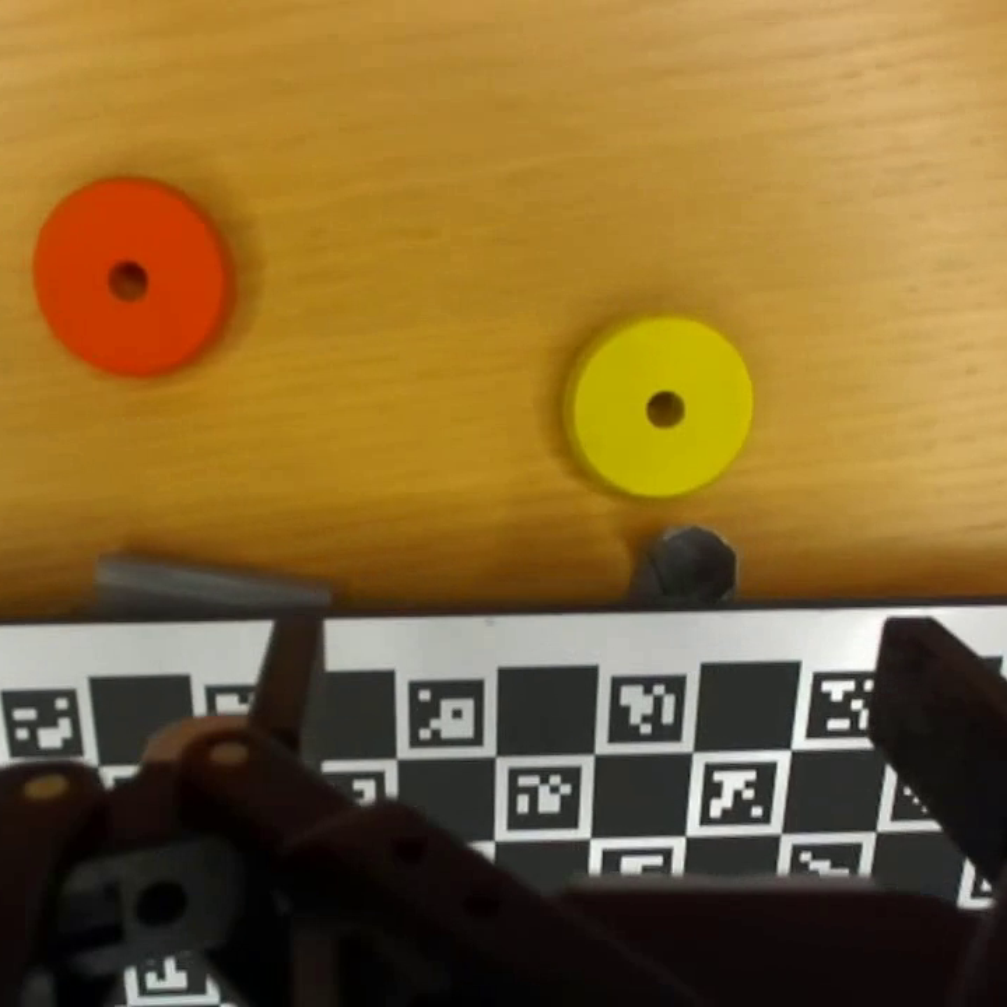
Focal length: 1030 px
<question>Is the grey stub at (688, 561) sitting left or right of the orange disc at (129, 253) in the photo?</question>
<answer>Right</answer>
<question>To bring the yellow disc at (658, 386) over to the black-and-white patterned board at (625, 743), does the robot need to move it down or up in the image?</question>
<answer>Down</answer>
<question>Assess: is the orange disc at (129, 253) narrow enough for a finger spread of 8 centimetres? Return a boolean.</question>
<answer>True</answer>
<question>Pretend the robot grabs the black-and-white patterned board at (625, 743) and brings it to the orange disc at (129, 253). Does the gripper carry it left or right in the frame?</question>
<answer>Left</answer>
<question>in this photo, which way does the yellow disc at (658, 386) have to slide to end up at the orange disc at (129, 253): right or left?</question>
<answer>Left</answer>
